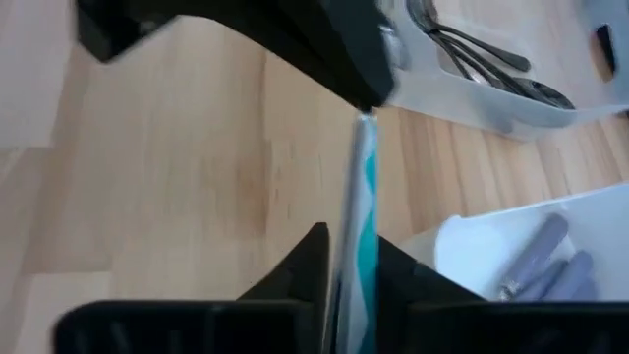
is point [149, 75] more distant from the lens than point [531, 154]
Answer: no
is point [275, 78] more distant from the lens than point [73, 211]
Answer: yes
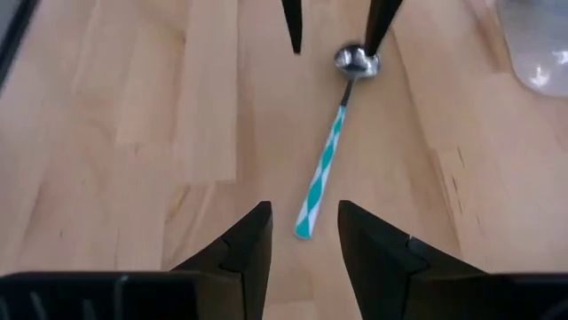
is point [139, 255] more distant from the lens than point [452, 25]
Answer: no
